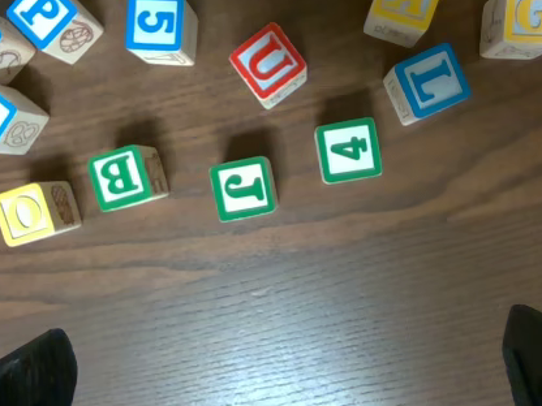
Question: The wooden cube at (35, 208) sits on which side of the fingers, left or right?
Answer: The lateral correction needed for the wooden cube at (35, 208) is to the left.

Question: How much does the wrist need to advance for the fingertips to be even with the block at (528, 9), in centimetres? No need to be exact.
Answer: Ignoring sideways offset, the block at (528, 9) is ahead of the fingertips along the gripper's axis by 16 cm.

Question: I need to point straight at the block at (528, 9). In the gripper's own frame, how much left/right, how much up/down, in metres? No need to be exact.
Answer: The sideways and vertical offset from the gripper's axis to the block at (528, 9) is 0.12 m right and 0.07 m up.

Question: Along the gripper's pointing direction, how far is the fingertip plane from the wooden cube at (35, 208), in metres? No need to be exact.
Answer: Only counting the approach direction, the wooden cube at (35, 208) is forward of the fingertip plane by 0.13 m.

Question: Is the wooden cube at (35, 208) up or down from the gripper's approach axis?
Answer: For pointing at the wooden cube at (35, 208), the required vertical shift in the end effector's frame is down.

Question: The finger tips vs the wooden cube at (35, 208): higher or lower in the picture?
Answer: The finger tips are lower in the picture.

